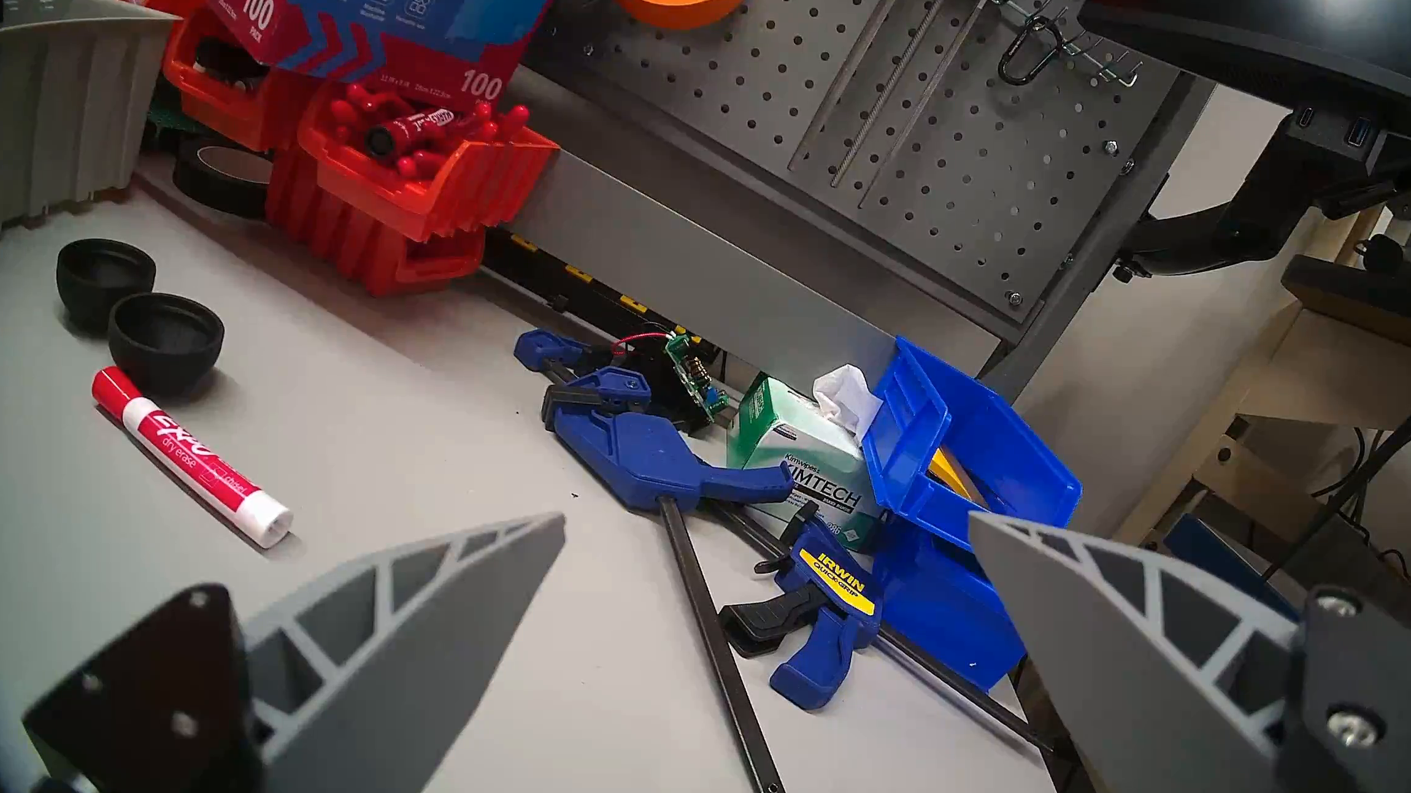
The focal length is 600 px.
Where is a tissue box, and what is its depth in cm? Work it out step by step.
Location: (781, 427)
Endpoints: (780, 522), (831, 422)
Size in the image = sqrt((831 - 780)^2 + (522 - 422)^2) = 112 px
Physical size ≈ 8.6 cm
Depth = focal length * physical size / size in the image = 600 * 8.6 / 112 = 46.1 cm
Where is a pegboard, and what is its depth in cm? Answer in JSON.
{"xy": [1004, 173], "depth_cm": 48.9}
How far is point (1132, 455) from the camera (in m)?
0.69
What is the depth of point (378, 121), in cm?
33.1
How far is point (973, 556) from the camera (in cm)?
36.7
